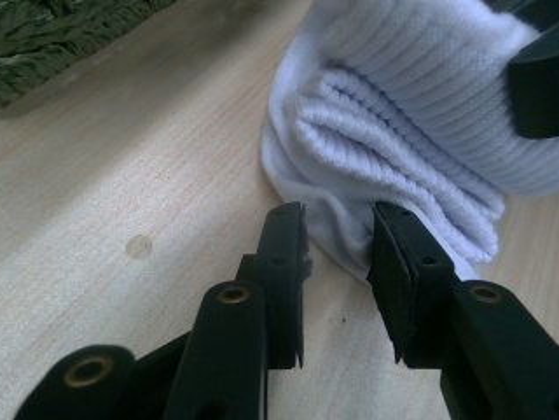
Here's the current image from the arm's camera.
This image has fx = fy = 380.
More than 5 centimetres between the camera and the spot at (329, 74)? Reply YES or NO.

YES.

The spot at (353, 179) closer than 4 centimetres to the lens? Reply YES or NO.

NO.

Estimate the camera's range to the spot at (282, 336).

~6.8 centimetres.

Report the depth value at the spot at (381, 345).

~11.2 centimetres.

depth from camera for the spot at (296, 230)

~8.3 centimetres.

